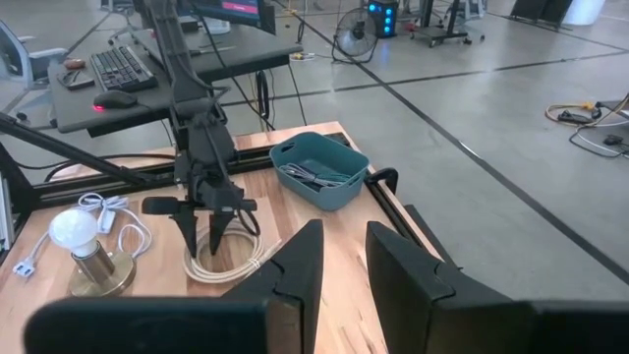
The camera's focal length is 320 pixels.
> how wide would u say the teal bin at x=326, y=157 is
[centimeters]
22.2
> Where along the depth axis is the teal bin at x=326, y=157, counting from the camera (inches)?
30.7
